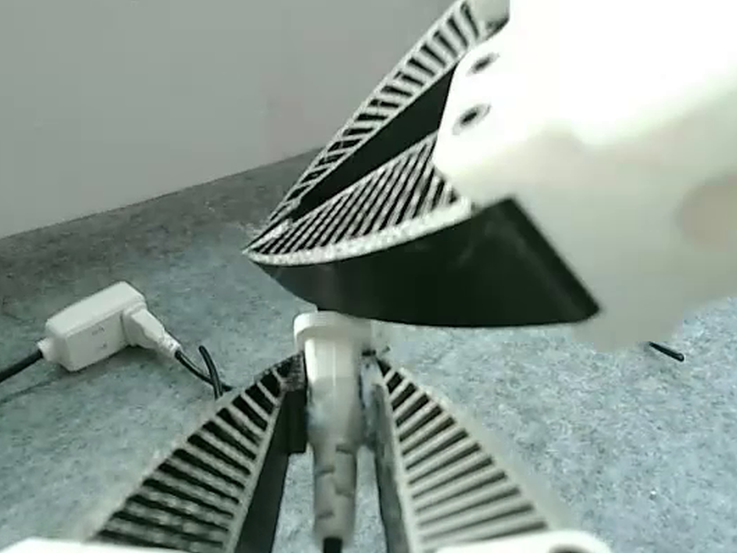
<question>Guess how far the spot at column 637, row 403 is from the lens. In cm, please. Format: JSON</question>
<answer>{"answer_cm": 31.6}</answer>
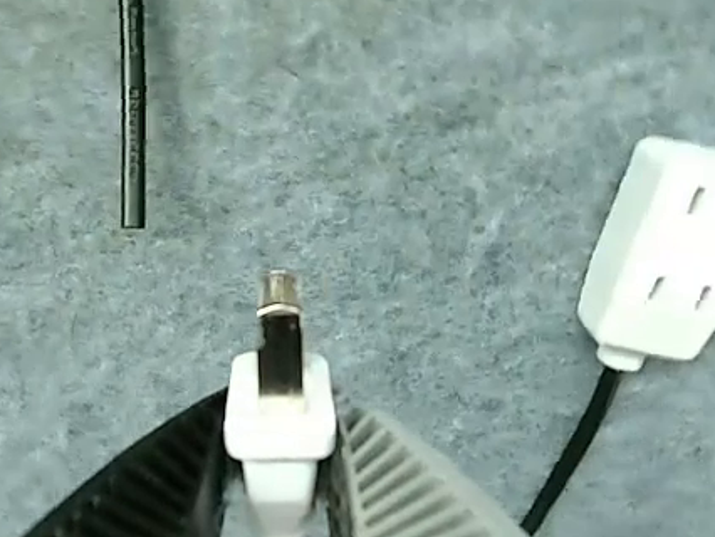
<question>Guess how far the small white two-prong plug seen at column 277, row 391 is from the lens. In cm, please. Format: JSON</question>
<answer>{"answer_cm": 11.2}</answer>
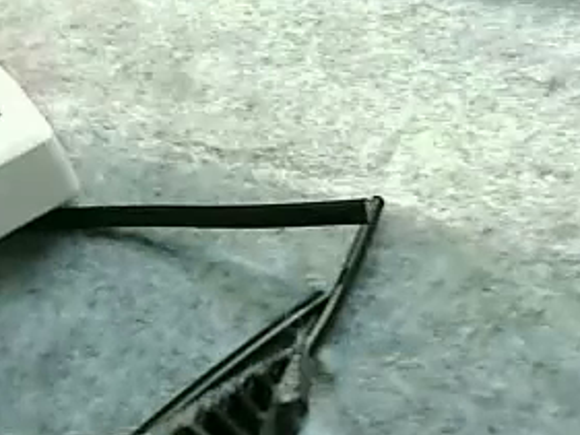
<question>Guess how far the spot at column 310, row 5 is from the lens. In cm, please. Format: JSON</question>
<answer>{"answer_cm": 25.9}</answer>
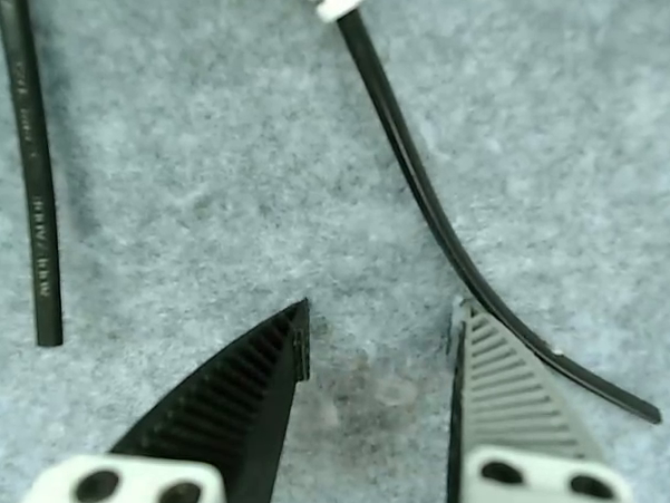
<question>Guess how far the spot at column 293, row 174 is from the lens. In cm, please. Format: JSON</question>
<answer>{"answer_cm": 10.7}</answer>
